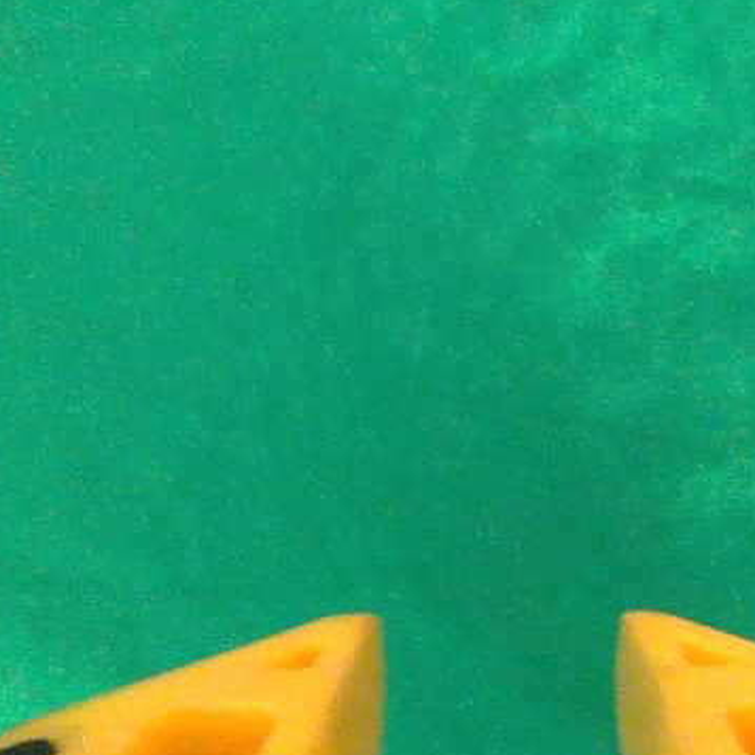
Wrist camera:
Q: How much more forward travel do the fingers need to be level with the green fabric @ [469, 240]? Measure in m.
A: about 0.064 metres
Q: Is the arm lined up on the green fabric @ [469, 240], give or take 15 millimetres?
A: nope
